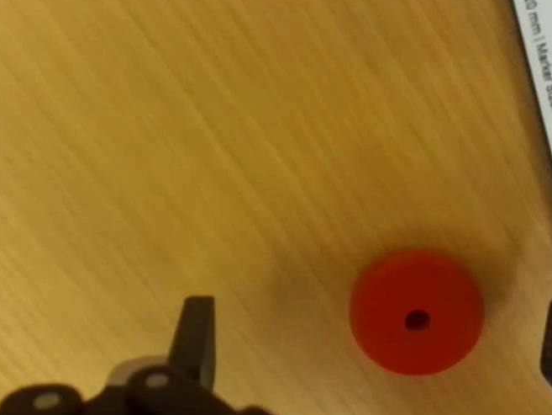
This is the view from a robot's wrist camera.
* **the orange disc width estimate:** 37 millimetres
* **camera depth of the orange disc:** 169 millimetres
